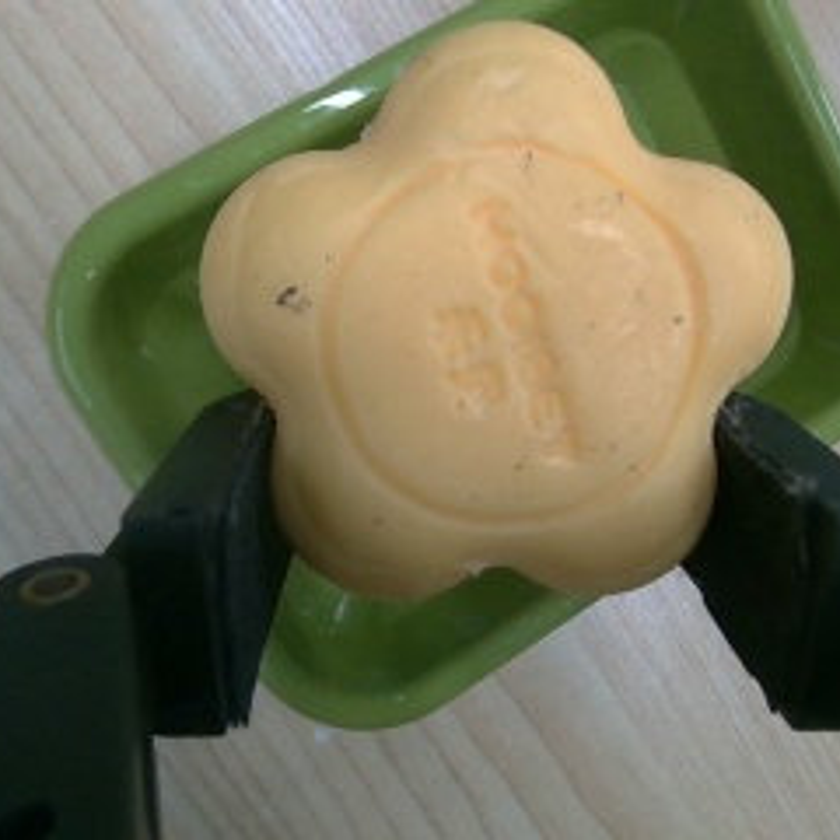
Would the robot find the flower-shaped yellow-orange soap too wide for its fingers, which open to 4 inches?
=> no
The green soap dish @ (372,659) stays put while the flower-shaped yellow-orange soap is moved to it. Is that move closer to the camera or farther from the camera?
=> farther
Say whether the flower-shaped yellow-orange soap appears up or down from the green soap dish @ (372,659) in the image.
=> up
